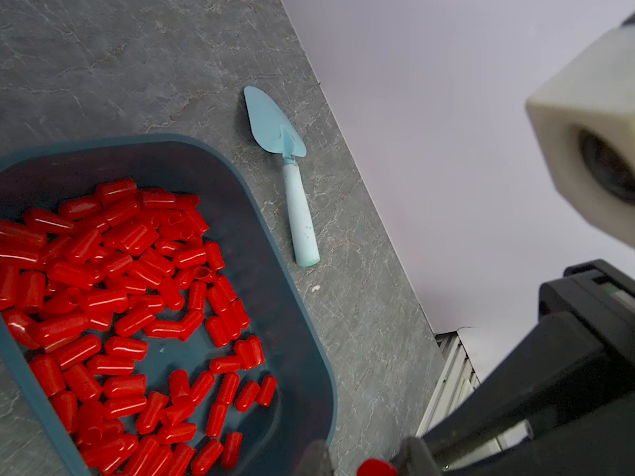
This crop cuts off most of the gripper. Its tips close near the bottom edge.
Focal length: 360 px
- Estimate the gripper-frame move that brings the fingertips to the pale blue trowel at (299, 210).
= left 6.2 centimeters, down 3.9 centimeters, forward 29.4 centimeters
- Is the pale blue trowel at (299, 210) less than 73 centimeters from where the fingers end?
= yes
